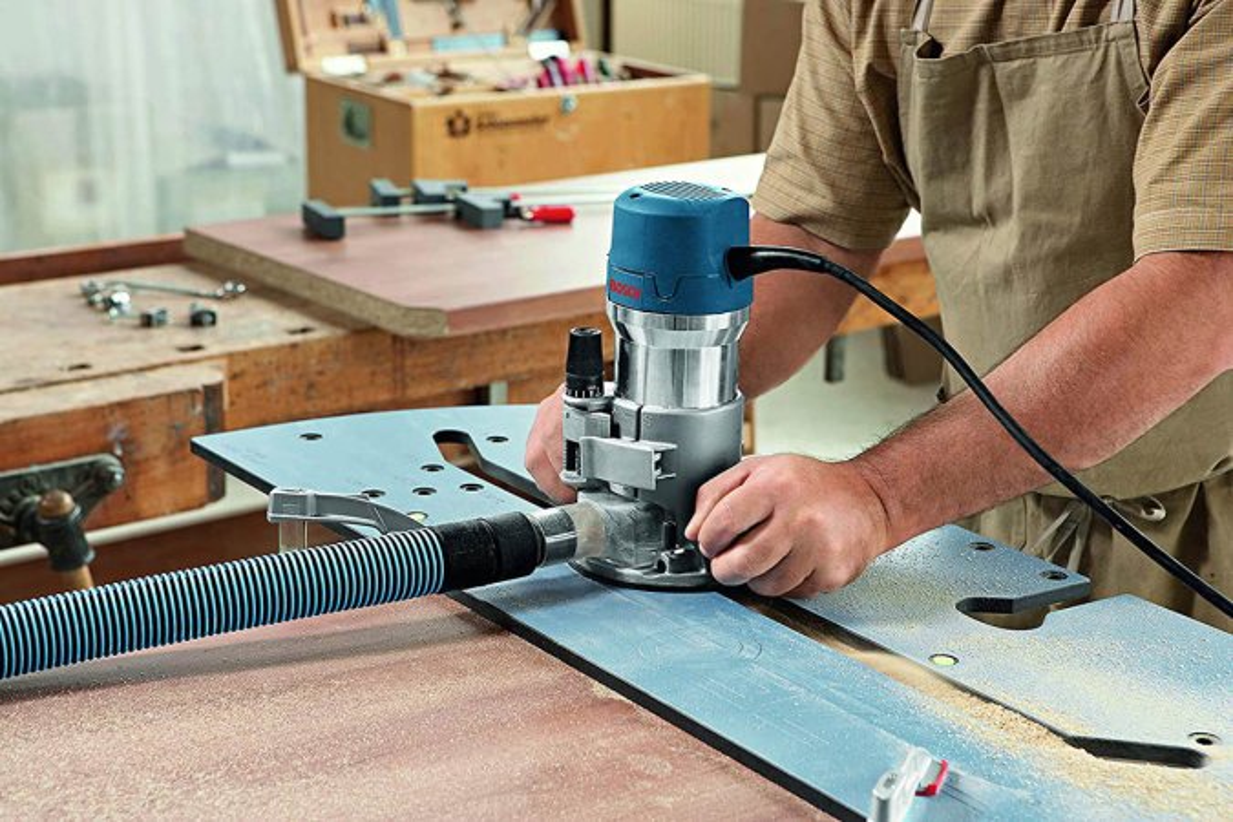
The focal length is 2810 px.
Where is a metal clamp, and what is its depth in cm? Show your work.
Pixel: (327, 514)
Edge pixels: (265, 514), (419, 523)
Span in pixels = √((419 - 265)² + (523 - 514)²) = 154 px
Real span ≈ 10.4 cm
Depth = focal length × real span / span in pixels = 2810 × 10.4 / 154 = 189.8 cm
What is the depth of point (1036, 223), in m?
2.08
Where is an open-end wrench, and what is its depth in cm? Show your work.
Pixel: (165, 289)
Edge pixels: (83, 285), (245, 291)
Span in pixels = √((245 - 83)² + (291 - 285)²) = 162 px
Real span ≈ 15.3 cm
Depth = focal length × real span / span in pixels = 2810 × 15.3 / 162 = 265.4 cm
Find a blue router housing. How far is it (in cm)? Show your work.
Pixel: (676, 249)
Edge pixels: (609, 256), (748, 242)
Span in pixels = √((748 - 609)² + (256 - 242)²) = 140 px
Real span ≈ 8.8 cm
Depth = focal length × real span / span in pixels = 2810 × 8.8 / 140 = 176.6 cm
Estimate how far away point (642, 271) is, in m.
1.77
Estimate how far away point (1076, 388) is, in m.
1.84
